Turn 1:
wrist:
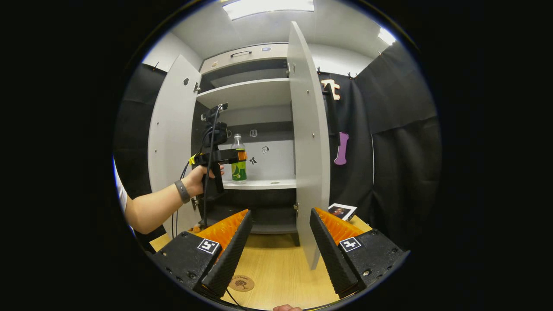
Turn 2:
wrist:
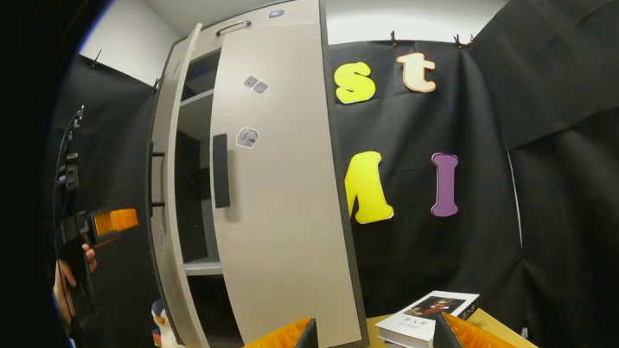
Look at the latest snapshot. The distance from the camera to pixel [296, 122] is 456 mm.
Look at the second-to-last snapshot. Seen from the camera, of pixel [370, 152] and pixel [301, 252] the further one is pixel [370, 152].
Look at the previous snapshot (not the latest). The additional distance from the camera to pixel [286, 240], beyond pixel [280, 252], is 84 mm.
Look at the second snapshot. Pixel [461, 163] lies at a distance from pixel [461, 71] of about 540 mm.
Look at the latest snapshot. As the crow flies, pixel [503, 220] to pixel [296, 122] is 922 mm.
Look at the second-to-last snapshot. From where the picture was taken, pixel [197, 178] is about 288 mm away.
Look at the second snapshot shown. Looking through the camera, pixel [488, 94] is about 904 mm away.
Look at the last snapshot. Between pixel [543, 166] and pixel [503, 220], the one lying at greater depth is pixel [503, 220].
